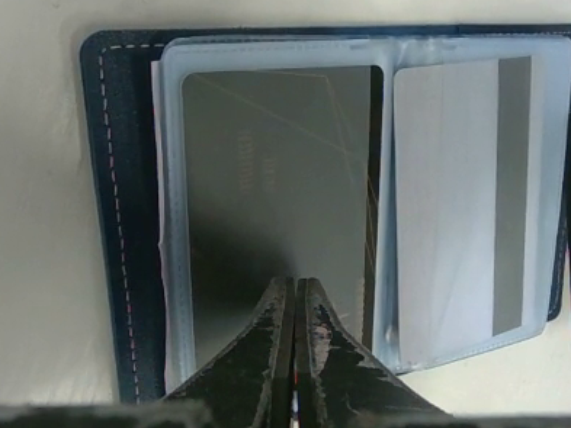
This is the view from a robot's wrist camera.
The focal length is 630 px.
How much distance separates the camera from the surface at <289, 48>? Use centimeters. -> ~14.0 centimeters
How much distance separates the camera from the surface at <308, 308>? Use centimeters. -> ~11.9 centimeters
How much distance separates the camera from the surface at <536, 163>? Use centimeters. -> ~18.7 centimeters
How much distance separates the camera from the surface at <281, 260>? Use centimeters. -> ~15.2 centimeters
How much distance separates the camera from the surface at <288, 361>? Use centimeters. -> ~9.5 centimeters
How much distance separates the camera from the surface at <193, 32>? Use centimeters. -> ~13.5 centimeters
